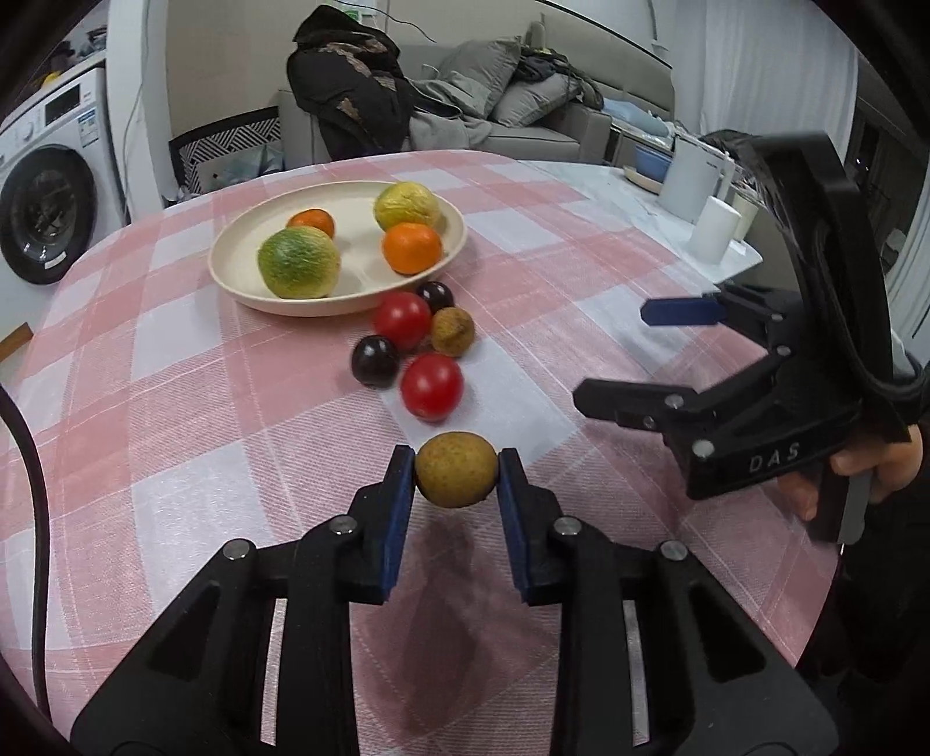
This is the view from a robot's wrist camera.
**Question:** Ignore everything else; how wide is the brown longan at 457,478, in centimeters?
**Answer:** Approximately 2.6 centimeters

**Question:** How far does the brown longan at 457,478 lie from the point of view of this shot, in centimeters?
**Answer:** Approximately 10.4 centimeters

